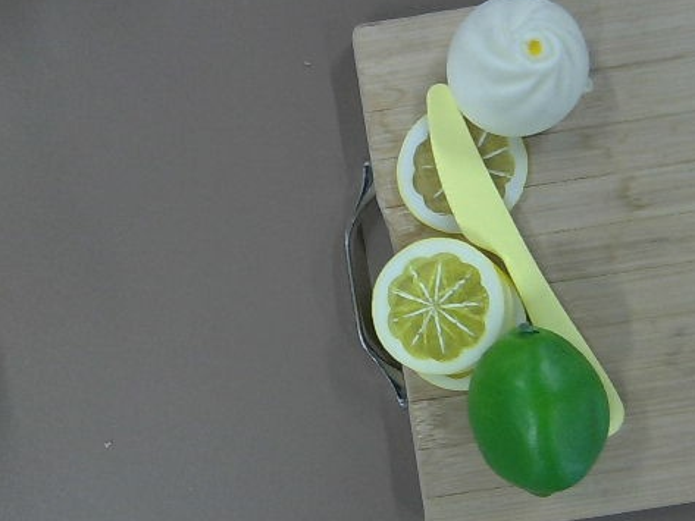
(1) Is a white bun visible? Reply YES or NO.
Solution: YES
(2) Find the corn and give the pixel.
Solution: I can't tell, because I don't see any corn.
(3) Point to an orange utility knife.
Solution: I can't answer that: there isn't an orange utility knife in the photo.
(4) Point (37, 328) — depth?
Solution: 32.9 centimeters
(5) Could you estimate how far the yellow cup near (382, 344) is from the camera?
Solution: This image doesn't seem to have a yellow cup in it.
